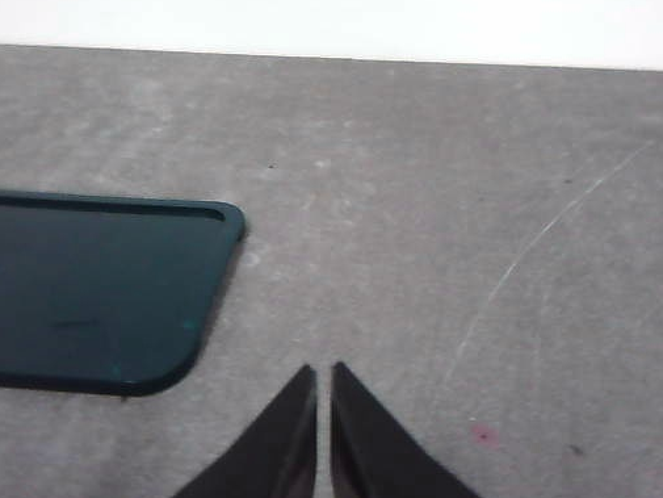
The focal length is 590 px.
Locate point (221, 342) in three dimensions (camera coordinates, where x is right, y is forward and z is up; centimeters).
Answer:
(-5.6, 29.8, -4.7)

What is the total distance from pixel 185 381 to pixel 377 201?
19.8 cm

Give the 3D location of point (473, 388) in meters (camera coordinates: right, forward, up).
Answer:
(0.065, 0.275, -0.064)

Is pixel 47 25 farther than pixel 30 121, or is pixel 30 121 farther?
pixel 47 25

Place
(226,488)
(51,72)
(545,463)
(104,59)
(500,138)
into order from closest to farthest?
(226,488), (545,463), (500,138), (51,72), (104,59)

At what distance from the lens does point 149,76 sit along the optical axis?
62.4 cm

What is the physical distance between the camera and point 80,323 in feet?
0.986

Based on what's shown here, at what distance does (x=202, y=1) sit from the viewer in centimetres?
65.9

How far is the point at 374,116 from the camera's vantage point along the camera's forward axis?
21.47 inches

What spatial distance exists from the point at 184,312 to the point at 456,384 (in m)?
0.141

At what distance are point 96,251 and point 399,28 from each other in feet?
1.476

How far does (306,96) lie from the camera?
23.01 inches

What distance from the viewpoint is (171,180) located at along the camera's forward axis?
0.436 m

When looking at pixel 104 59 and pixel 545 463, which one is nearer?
pixel 545 463

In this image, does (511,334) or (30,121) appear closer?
(511,334)

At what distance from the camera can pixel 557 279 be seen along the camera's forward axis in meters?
0.345

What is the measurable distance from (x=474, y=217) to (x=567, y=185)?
3.58 inches

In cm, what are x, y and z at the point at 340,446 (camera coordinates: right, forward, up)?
(0.2, 10.1, -3.3)

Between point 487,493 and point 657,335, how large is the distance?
0.139m

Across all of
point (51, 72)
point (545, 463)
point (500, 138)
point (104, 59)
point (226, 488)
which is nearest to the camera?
point (226, 488)

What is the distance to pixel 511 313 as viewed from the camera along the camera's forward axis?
1.049 ft

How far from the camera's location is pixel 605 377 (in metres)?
0.282

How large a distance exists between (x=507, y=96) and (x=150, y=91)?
1.169ft
